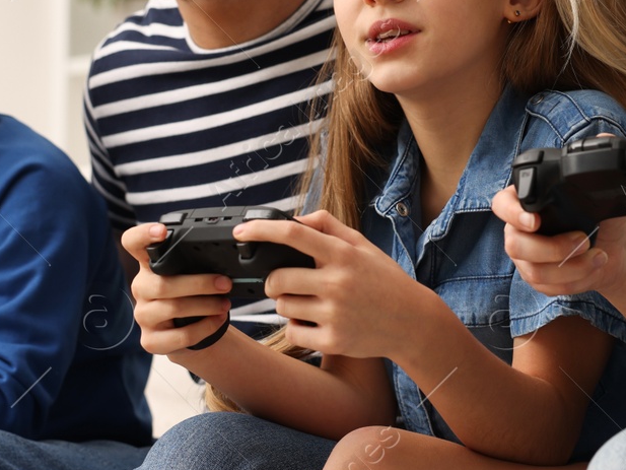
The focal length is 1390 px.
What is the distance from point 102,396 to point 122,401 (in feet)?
0.09

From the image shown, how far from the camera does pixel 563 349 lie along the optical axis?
1177mm

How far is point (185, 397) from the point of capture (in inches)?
75.7

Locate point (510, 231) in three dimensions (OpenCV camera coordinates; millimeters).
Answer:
(139, -2, 986)

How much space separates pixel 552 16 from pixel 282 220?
1.32 ft

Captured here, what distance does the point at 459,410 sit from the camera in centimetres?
111

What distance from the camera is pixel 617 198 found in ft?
2.95

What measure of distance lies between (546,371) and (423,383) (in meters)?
0.13

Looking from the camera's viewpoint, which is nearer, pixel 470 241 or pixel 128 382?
pixel 470 241

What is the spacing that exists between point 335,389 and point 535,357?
7.7 inches

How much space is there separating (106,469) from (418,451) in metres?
0.44

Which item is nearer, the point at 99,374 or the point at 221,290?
the point at 221,290

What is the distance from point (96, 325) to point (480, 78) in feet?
1.72

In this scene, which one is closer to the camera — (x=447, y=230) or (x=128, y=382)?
(x=447, y=230)

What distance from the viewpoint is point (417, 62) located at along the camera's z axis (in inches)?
49.0

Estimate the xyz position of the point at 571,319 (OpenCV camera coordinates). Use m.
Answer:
(0.22, 0.07, 1.17)

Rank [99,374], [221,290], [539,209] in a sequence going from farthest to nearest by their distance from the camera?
1. [99,374]
2. [221,290]
3. [539,209]

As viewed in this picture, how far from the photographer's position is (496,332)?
1.26 metres

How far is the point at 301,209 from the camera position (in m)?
1.44

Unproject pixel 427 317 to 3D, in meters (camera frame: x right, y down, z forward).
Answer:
(0.09, 0.06, 1.09)

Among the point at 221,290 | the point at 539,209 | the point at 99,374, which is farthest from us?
the point at 99,374

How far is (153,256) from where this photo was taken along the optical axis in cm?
112

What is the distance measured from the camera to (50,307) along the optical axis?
4.78 ft
